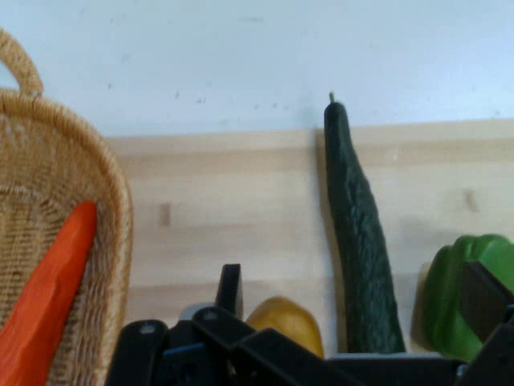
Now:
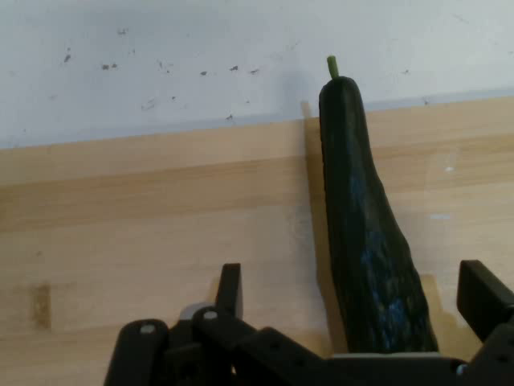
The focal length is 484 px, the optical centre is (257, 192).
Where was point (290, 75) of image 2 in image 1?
[306, 108]
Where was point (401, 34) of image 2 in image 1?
[371, 90]
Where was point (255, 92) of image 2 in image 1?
[286, 116]
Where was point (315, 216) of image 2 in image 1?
[319, 177]
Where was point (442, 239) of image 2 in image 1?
[390, 191]
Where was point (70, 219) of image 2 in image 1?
[181, 172]
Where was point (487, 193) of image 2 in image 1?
[416, 170]
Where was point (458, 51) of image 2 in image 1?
[404, 100]
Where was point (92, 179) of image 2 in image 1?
[194, 153]
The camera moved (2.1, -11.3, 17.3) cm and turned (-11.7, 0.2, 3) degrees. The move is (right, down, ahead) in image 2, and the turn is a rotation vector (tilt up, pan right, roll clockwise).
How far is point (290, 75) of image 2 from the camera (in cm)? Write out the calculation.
Same point in image 1: (306, 108)
Lens distortion: small
Without the rotation = (306, 108) rotated by (11.7, -0.2, -3) degrees = (300, -2)
Disparity in y = -2 − 75 = -77 px
Pixels from centre = -2 − 192 = -194 px
Depth = (focal length × move down − pixels from centre × move ahead) ÷ disparity = (484 × (-11.3) − (-194) × 17.3) ÷ (-77) = (-5469.2 − (-3356.2)) ÷ (-77) = -2113 ÷ (-77) = 27.4 cm
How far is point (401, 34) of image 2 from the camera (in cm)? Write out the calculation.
Same point in image 1: (371, 90)
Lens distortion: small
Without the rotation = (371, 90) rotated by (11.7, -0.2, -3) degrees = (368, -26)
Disparity in y = -26 − 34 = -60 px
Pixels from centre = -26 − 192 = -218 px
Depth = (focal length × move down − pixels from centre × move ahead) ÷ disparity = (484 × (-11.3) − (-218) × 17.3) ÷ (-60) = (-5469.2 − (-3771.4)) ÷ (-60) = -1697.8 ÷ (-60) = 28.3 cm
